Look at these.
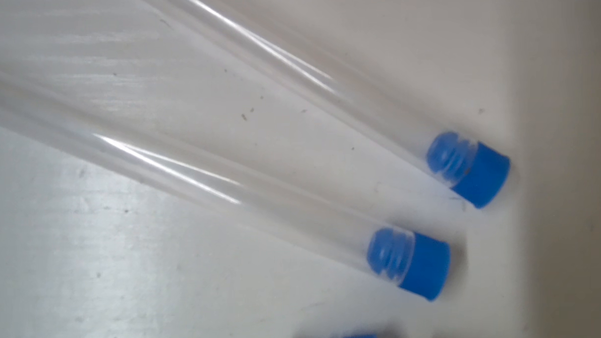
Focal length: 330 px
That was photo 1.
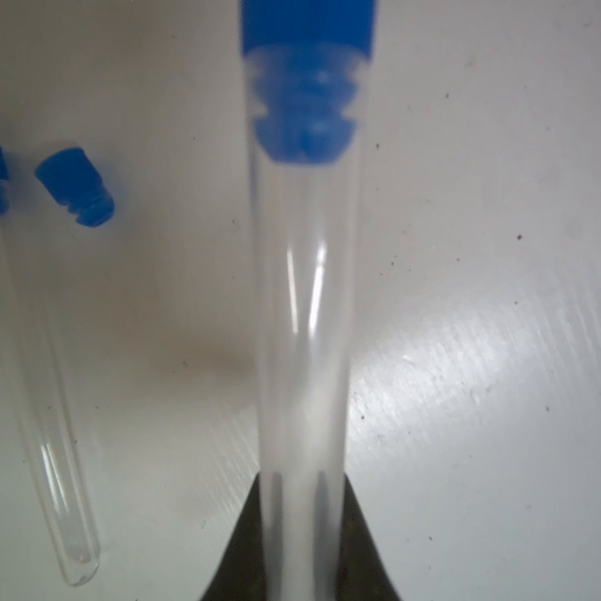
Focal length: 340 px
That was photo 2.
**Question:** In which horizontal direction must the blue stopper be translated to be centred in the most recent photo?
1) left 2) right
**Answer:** 2

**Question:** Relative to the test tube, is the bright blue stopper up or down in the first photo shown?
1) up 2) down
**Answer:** 2

